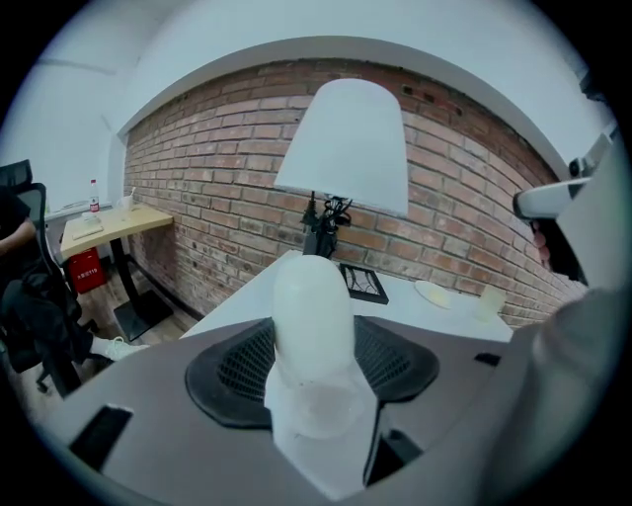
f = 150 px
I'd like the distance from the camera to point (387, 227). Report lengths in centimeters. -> about 42.4 centimeters
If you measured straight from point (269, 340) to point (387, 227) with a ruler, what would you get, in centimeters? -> about 43.8 centimeters
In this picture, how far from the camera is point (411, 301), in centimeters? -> about 32.3 centimeters
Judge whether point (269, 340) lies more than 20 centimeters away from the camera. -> nope
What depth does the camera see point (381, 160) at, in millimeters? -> about 152 millimeters
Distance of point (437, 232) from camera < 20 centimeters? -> nope
